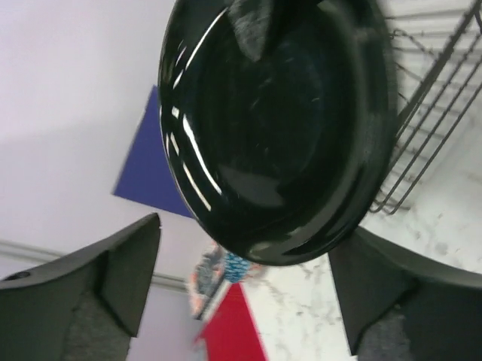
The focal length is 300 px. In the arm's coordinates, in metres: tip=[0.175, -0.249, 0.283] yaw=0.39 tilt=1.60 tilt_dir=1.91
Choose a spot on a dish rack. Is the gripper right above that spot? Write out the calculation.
Dish rack: pixel (439, 59)
Spot straight below the gripper: (255, 223)
Error right in the image ≈ 0.100 m
Error up in the image ≈ 0.176 m
Image right, in the arm's axes = (cos(yaw), sin(yaw)) = (cos(0.39), sin(0.39)) = (0.925, 0.380)
Image up, in the arm's axes = (-sin(yaw), cos(yaw)) = (-0.380, 0.925)
Move = error right × image right + error up × image up = 0.100 × (0.925, 0.380) + 0.176 × (-0.380, 0.925) = (0.026, 0.201) m
Target = tip + move = (0.175, -0.249) + (0.026, 0.201) = (0.201, -0.048) m
Distance to move = √(0.026² + 0.201²) = 0.203 m
Lined up (within 0.02 m)? 0.203 ≥ 0.02, so no
